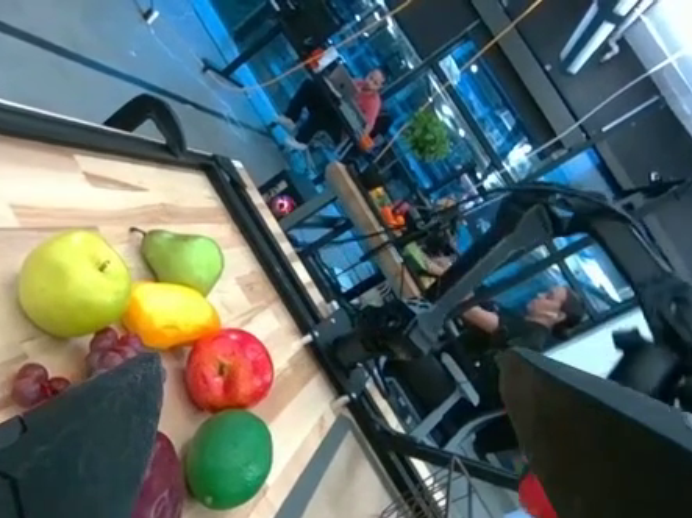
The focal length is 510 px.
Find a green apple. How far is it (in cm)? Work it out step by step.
Pixel: (74, 281)
Edges: (23, 309), (121, 260)
Size in pixels = sqrt((121 - 23)^2 + (309 - 260)^2) = 110 px
Actual size ≈ 7.5 cm
Depth = focal length * actual size / size in pixels = 510 * 7.5 / 110 = 34.8 cm
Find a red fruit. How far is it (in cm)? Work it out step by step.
Pixel: (230, 367)
Edges: (186, 370), (272, 370)
Size in pixels = 272 - 186 = 86 px
Actual size ≈ 8.1 cm
Depth = focal length * actual size / size in pixels = 510 * 8.1 / 86 = 48.0 cm
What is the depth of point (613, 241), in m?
0.601
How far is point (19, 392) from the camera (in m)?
0.314
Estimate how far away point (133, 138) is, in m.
0.628
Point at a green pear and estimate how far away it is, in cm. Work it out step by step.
Pixel: (185, 259)
Edges: (141, 246), (222, 270)
Size in pixels = sqrt((222 - 141)^2 + (270 - 246)^2) = 84 px
Actual size ≈ 8.7 cm
Depth = focal length * actual size / size in pixels = 510 * 8.7 / 84 = 52.8 cm
